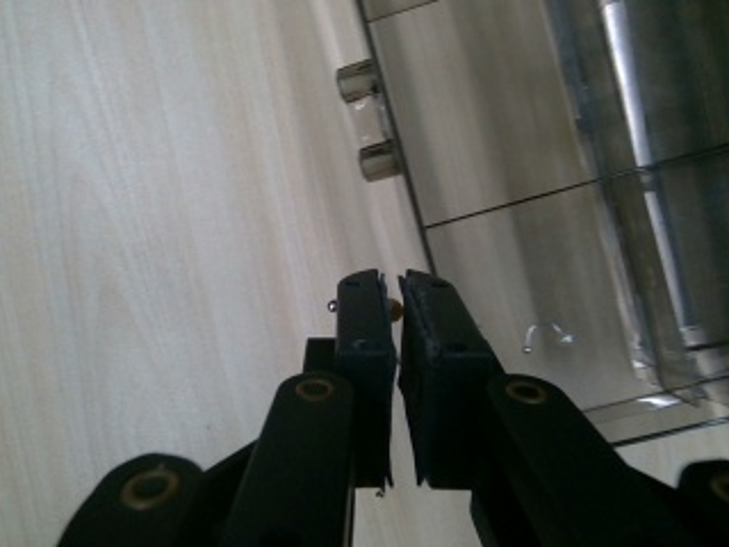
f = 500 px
Which has the lower depth value, the point at x=315, y=413 or the point at x=654, y=315? Use a full sentence. -> Of the point at x=315, y=413 and the point at x=654, y=315, nearest the camera position is the point at x=315, y=413.
How far away from the viewer does the point at x=269, y=217 sit? Use a full sentence. -> The range from the camera to the point at x=269, y=217 is 7.4 inches.
How far is the point at x=723, y=347 located from the point at x=17, y=199? Use a full sentence. -> The distance separating the point at x=723, y=347 and the point at x=17, y=199 is roughly 11.1 inches.
